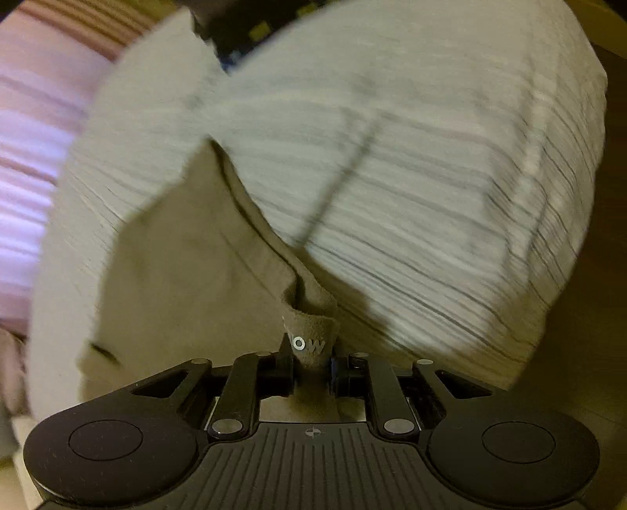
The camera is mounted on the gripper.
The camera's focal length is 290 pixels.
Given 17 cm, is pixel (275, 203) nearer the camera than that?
No.
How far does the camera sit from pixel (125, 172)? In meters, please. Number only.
0.433
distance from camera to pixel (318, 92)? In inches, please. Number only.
9.1
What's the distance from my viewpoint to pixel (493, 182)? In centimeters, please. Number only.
15.9
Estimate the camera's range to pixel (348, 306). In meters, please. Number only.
0.193
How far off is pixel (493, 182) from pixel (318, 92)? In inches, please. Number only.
6.8
